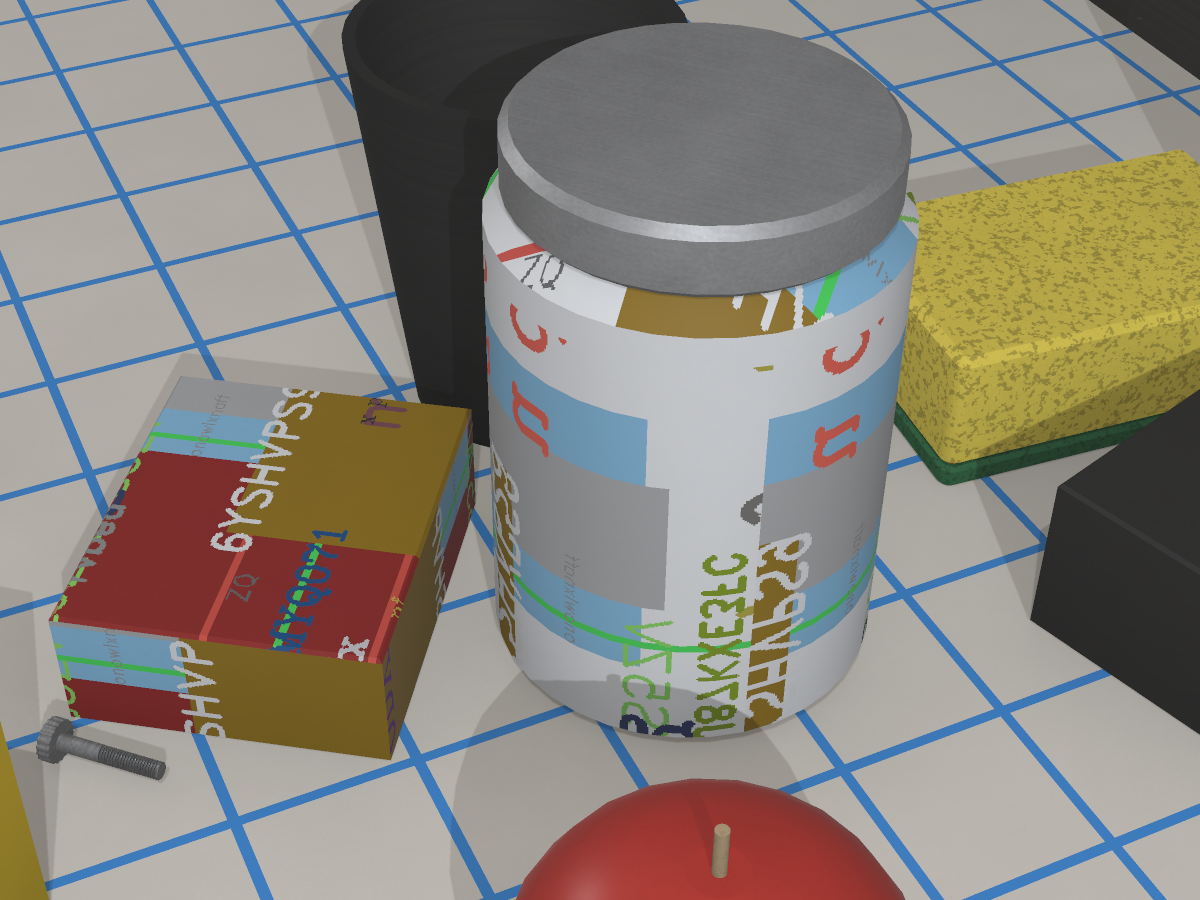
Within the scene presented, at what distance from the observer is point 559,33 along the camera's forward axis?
489 mm

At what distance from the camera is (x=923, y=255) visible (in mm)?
494

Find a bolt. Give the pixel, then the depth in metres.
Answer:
(65,742), 0.413 metres

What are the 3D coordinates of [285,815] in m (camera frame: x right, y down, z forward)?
(-0.064, 0.075, 0.407)

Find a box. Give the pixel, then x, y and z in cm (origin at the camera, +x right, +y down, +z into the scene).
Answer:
(271, 568), at (-6.9, 2.5, 41.8)

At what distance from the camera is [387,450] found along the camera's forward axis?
44.8cm

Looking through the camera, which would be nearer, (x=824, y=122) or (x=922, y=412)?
(x=824, y=122)

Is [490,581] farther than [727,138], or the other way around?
[490,581]

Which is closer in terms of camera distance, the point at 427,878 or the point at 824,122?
the point at 824,122

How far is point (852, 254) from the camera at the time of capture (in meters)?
0.353

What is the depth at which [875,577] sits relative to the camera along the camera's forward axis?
0.462m

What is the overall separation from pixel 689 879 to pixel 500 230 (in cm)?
12.7

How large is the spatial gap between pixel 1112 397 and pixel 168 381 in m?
0.239

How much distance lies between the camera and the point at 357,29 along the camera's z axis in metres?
0.454

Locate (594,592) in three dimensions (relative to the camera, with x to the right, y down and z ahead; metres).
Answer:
(-0.001, 0.028, 0.396)

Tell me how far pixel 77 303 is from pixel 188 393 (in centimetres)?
9.5

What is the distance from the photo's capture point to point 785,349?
1.159 ft

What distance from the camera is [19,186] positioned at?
1.925 ft

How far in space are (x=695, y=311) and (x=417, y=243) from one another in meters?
0.126
